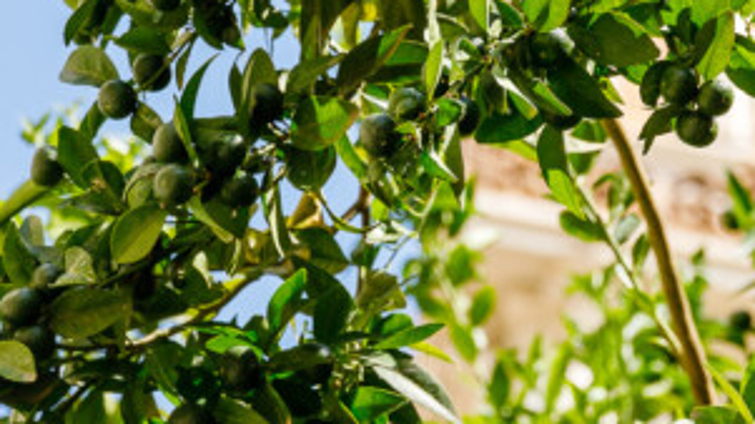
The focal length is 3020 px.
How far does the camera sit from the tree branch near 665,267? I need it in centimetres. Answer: roughly 245.3 cm
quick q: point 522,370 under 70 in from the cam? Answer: no
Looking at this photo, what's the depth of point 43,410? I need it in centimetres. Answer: roughly 223.1 cm
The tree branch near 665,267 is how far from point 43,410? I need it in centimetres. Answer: roughly 53.3 cm
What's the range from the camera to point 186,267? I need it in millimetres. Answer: roughly 2220 mm
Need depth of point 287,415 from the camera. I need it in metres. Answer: roughly 2.158 m
